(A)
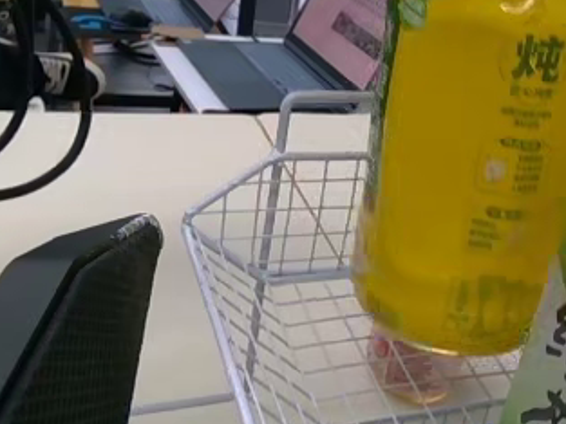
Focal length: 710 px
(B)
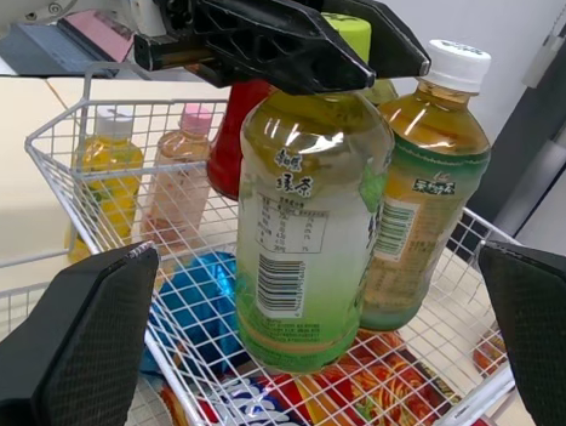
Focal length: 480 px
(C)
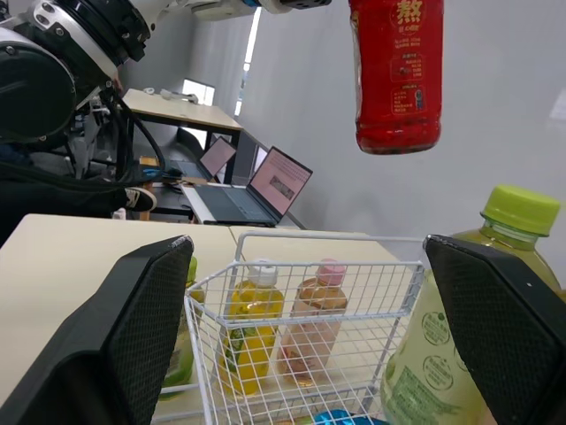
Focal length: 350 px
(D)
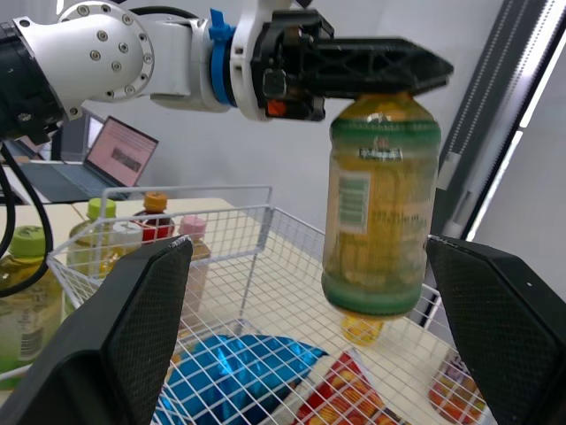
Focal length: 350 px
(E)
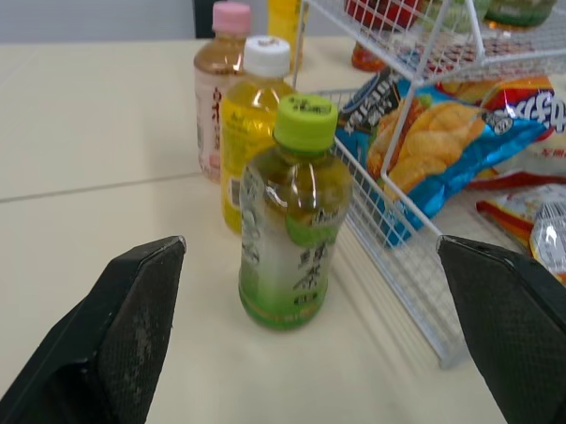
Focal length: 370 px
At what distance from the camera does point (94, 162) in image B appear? 14.8 in
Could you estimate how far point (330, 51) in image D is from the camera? 6.7 in
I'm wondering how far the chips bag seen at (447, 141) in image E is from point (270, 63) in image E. 5.8 in
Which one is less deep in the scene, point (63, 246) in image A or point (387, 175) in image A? Point (63, 246) in image A
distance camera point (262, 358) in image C 14.0 in
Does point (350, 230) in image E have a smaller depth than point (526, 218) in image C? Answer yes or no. No
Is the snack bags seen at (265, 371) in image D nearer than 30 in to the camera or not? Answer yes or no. Yes
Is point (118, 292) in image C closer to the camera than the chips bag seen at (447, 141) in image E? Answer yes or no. Yes
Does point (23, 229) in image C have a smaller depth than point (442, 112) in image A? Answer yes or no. No
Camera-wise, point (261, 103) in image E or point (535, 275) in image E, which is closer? Point (535, 275) in image E
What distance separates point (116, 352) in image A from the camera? 3.4 in
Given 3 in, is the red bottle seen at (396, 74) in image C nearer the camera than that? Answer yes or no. No
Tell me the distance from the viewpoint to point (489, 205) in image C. 6.6 in
